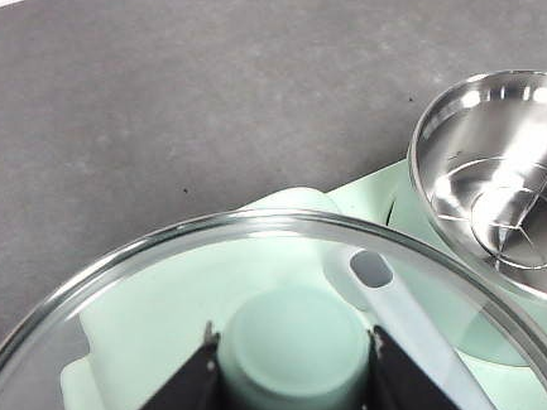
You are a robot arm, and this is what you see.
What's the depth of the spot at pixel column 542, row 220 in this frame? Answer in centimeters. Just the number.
36.5
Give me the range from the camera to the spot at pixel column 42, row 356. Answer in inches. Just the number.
6.1
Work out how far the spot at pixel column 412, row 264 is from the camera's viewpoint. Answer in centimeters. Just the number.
17.9
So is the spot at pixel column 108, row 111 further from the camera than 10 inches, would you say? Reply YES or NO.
YES.
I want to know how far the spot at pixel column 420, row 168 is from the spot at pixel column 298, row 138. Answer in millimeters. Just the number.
182
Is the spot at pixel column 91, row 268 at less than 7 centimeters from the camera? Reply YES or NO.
NO.
